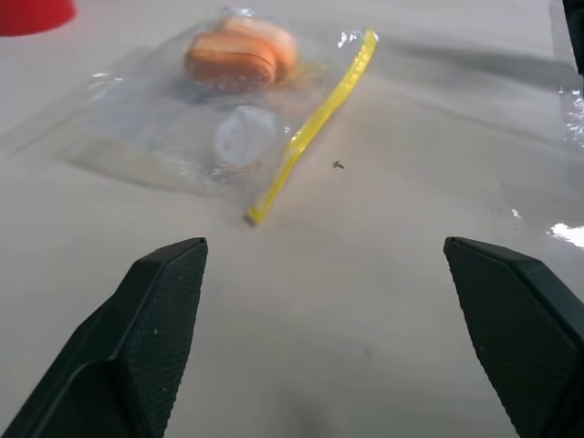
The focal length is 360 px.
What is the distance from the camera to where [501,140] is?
0.265 meters

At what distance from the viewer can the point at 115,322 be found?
0.061 meters

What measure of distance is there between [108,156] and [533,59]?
39.2 cm

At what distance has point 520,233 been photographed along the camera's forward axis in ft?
0.677

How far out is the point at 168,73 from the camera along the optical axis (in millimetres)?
290

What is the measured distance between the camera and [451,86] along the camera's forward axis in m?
0.309

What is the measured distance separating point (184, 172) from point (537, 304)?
0.193 m

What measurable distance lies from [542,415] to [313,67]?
29.4 cm

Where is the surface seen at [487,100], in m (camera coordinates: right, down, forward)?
(0.162, -0.102, 0.299)

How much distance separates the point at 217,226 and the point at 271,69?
151 mm

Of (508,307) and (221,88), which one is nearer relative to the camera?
(508,307)

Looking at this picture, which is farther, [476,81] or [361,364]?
[476,81]

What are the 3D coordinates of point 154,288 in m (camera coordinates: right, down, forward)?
(-0.026, 0.013, 0.068)

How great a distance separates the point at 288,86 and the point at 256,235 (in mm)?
151

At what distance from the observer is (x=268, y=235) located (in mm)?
191

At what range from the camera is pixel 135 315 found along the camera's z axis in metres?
0.062

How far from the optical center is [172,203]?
202mm

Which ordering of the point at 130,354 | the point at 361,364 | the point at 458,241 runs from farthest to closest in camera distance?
1. the point at 361,364
2. the point at 458,241
3. the point at 130,354

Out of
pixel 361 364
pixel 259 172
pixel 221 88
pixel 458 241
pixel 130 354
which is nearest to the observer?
pixel 130 354

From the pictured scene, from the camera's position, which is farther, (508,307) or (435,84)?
(435,84)

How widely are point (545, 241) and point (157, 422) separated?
219mm

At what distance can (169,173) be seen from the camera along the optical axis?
217 millimetres

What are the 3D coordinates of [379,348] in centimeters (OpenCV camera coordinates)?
(3.3, 4.8, 13.7)
